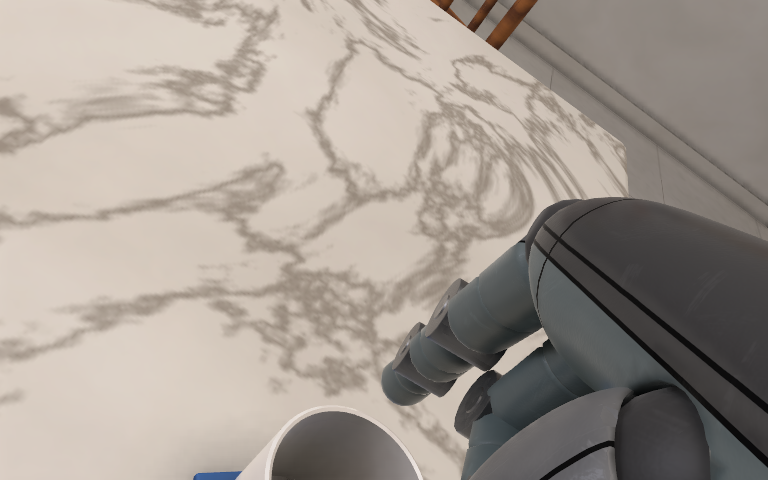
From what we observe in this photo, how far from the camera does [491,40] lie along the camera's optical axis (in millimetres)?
1097

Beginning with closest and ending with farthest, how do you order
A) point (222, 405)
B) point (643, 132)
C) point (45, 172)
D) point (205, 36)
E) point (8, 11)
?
point (222, 405), point (45, 172), point (8, 11), point (205, 36), point (643, 132)

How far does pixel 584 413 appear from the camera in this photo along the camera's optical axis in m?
0.09

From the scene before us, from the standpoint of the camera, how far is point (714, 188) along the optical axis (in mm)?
3315

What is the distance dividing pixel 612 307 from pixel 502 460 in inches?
1.07

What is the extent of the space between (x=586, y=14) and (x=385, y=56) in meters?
2.51

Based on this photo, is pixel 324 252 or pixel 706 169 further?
pixel 706 169

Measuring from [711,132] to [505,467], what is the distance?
3.44 metres

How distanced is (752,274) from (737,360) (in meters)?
0.01

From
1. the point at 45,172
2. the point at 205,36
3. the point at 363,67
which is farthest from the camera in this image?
the point at 363,67

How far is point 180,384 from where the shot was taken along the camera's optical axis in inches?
15.88

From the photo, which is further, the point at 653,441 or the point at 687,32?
the point at 687,32

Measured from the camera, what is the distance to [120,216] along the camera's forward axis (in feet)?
1.49

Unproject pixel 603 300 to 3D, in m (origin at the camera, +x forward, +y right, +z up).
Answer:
(0.106, 0.032, -0.009)

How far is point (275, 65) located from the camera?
2.128ft

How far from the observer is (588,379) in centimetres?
11.5

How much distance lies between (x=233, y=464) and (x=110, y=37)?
343mm

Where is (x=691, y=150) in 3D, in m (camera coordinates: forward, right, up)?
(3.239, 1.374, 0.400)

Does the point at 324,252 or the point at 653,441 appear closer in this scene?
the point at 653,441

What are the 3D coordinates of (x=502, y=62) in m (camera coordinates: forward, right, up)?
(0.933, 0.152, 0.228)

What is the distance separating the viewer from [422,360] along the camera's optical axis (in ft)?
0.68

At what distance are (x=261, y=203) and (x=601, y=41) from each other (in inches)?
112.19

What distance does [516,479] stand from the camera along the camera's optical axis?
9.0 cm
